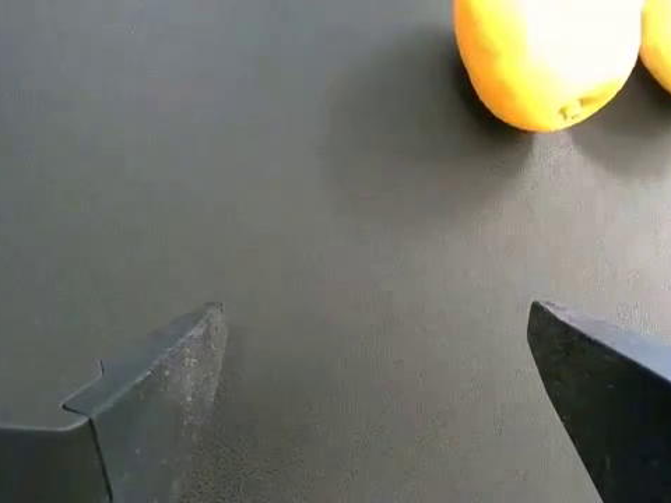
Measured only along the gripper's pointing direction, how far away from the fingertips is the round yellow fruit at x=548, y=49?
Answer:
~62 mm
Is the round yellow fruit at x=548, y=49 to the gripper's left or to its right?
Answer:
right
